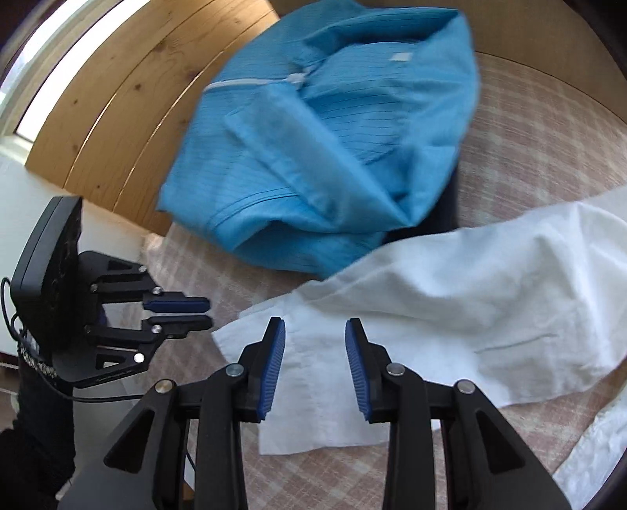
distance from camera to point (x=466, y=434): 0.042 m.
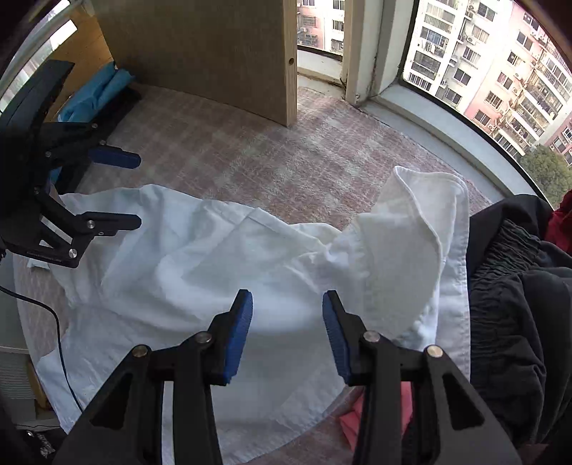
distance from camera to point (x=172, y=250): 0.152 m.
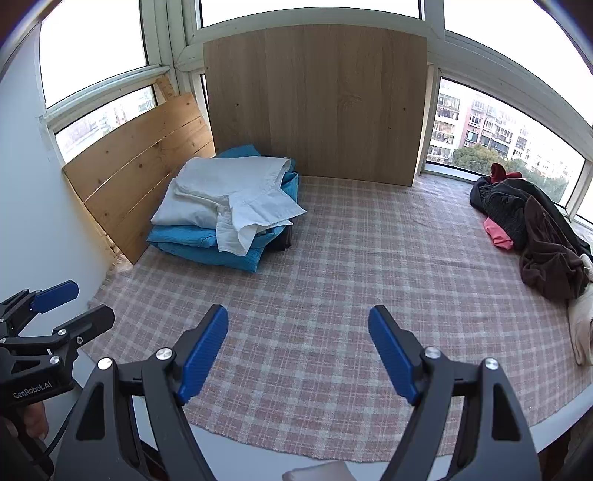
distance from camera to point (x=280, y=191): 0.395 m.
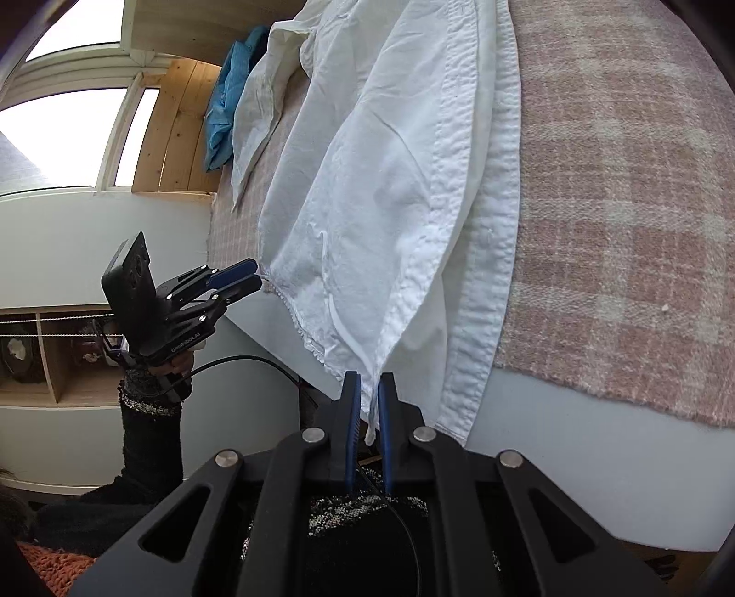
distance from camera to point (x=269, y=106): 0.300 m.
